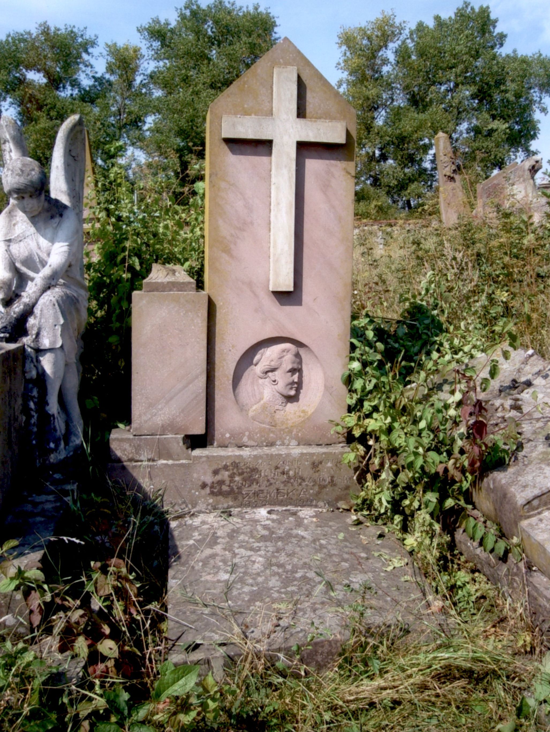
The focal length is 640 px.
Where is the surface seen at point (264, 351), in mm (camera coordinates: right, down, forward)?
(-57, -77, 3342)

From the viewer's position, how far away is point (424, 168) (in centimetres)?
2400

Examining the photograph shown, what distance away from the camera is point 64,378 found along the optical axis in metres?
3.14

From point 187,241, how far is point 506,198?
2.93 m

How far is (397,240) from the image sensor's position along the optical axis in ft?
22.0

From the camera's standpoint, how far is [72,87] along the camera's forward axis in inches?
1021

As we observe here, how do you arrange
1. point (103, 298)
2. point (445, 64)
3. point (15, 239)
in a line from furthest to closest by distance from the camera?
point (445, 64)
point (103, 298)
point (15, 239)

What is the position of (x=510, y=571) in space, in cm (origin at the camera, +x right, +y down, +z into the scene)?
(90, 79, 244)

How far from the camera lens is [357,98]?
2527cm

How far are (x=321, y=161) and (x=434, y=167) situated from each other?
22227 mm

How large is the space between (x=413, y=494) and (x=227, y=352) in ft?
3.79

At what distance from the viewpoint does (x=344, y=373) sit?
10.8 feet

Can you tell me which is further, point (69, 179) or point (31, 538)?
point (69, 179)

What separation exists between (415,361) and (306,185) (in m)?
1.14

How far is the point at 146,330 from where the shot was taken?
315 cm

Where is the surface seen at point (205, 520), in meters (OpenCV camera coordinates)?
(-0.33, 0.74, 3.06)

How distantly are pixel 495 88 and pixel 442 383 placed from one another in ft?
84.1

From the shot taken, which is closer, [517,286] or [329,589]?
[329,589]

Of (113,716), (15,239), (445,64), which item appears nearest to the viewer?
(113,716)

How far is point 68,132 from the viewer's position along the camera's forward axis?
3.19 metres

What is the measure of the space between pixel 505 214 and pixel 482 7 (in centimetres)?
2511

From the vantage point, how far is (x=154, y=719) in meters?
1.86

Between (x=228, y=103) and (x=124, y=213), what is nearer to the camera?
(x=228, y=103)
